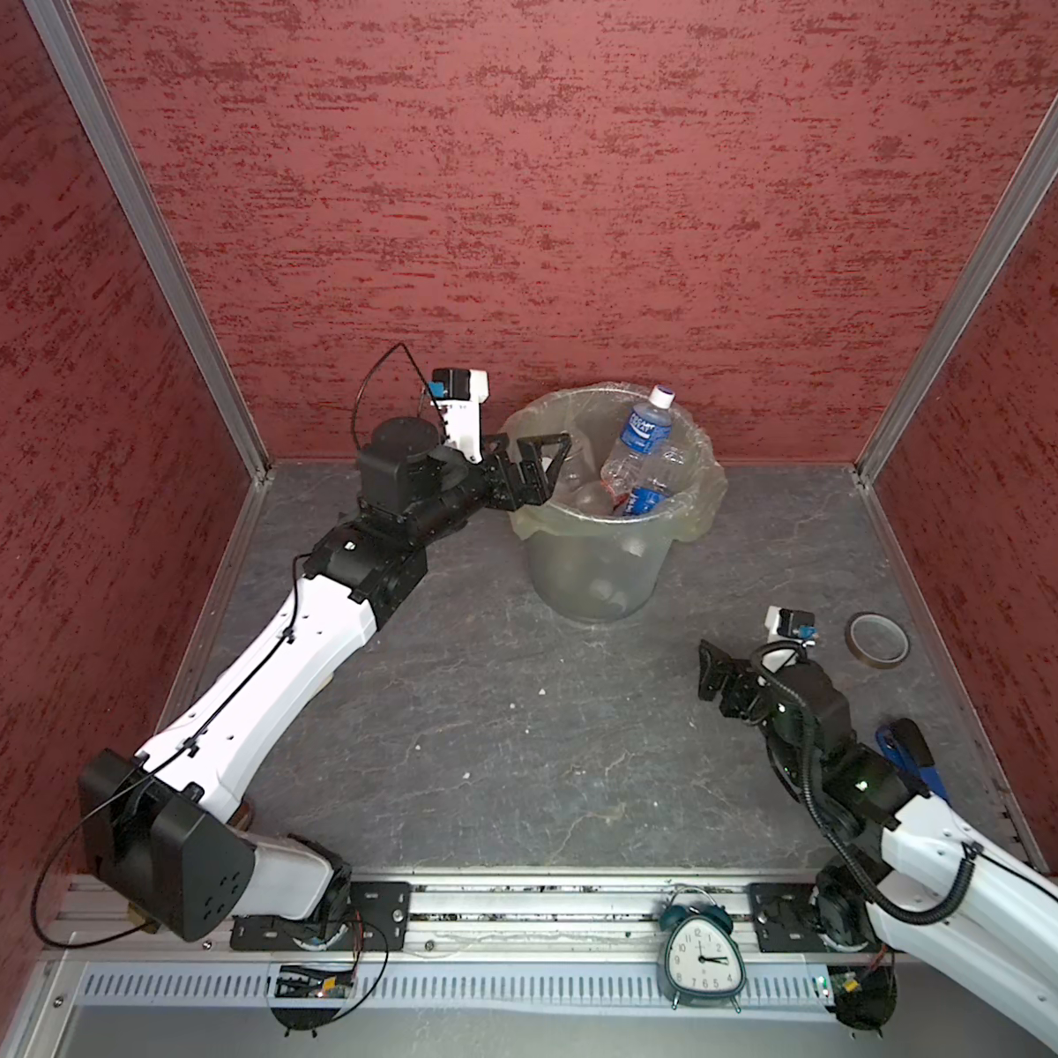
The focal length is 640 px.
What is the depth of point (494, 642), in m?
0.999
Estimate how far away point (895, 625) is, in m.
1.009
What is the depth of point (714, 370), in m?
1.093
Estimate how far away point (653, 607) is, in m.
1.042
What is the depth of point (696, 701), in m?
0.939
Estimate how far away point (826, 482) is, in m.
1.213
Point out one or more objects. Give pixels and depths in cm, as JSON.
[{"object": "blue box cutter", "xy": [904, 741], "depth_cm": 85.4}, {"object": "tape roll", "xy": [877, 639], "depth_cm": 100.3}]
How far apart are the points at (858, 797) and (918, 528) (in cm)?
69.1
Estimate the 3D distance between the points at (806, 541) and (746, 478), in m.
0.167
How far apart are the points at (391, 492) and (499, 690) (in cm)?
50.6
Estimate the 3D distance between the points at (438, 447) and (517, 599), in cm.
54.1
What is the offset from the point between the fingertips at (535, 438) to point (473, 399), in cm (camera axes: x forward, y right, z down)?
-8.8, -6.0, -2.6
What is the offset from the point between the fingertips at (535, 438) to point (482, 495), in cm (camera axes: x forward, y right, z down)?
-7.9, -5.2, 6.7
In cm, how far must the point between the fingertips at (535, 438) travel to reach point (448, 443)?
12.3
